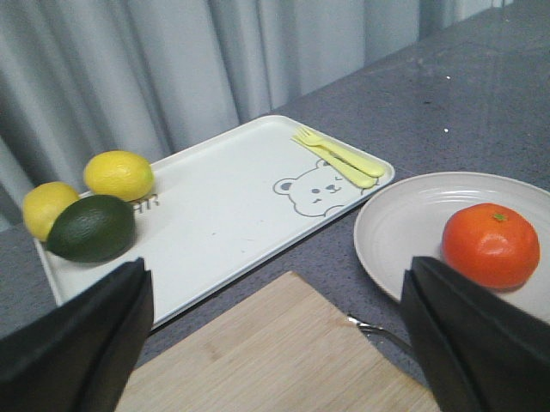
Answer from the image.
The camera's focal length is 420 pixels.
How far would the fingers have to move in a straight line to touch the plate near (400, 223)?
32.8 centimetres

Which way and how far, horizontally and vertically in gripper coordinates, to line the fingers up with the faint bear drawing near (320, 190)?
Right 5.7 centimetres, down 10.3 centimetres

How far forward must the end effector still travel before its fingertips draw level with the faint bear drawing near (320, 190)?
36.1 centimetres

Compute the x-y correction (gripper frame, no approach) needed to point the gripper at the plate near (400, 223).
Right 12.7 centimetres, down 10.8 centimetres

